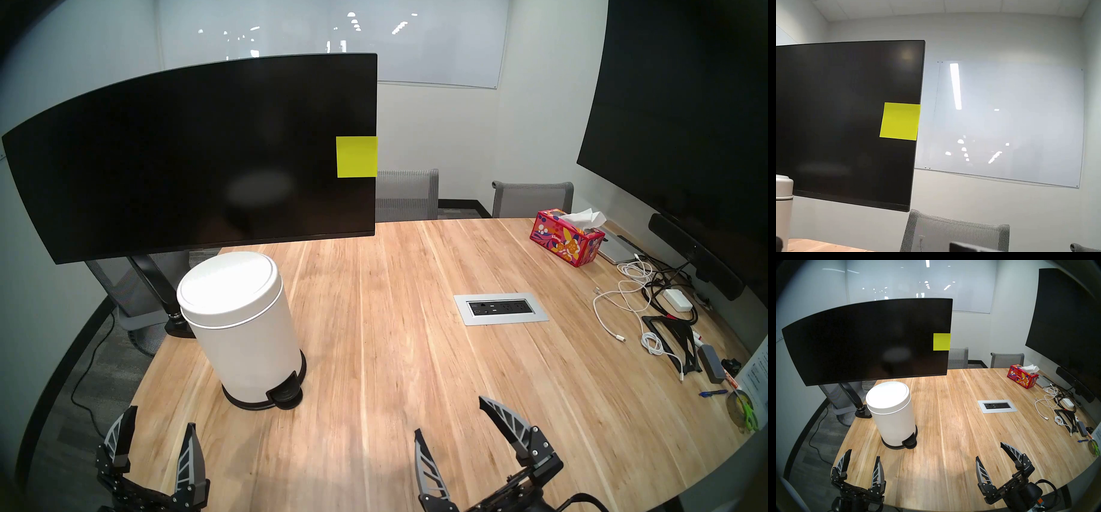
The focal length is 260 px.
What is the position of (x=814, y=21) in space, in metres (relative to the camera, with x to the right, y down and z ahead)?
(-1.490, -1.365, 3.166)

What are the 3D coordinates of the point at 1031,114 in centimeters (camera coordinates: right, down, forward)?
(94.4, -11.9, 291.1)

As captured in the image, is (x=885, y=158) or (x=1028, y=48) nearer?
(x=885, y=158)

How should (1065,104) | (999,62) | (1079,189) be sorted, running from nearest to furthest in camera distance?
(1079,189) < (1065,104) < (999,62)

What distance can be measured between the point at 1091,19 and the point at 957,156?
190.4 cm

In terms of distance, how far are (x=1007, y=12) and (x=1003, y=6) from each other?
0.117m

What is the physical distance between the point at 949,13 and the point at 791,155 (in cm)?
312.3

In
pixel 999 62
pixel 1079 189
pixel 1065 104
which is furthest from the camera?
pixel 999 62

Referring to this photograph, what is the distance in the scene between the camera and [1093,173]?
246.0 centimetres

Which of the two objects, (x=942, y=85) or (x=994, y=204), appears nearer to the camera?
(x=994, y=204)

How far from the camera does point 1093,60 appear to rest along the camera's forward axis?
272.7 centimetres

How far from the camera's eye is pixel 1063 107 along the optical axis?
2895 mm

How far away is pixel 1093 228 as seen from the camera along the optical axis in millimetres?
2257

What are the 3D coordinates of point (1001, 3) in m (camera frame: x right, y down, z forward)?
(0.693, -1.312, 3.050)

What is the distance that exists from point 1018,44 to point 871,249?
274.7cm

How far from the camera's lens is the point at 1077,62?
9.784ft

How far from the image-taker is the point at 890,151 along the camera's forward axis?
0.540 metres

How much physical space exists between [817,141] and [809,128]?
3.7cm

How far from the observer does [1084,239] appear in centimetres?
235.2

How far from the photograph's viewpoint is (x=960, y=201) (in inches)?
108.78

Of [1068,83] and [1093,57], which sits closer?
[1093,57]

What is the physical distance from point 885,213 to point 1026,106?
184.1cm

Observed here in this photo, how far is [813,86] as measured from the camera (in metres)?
0.562
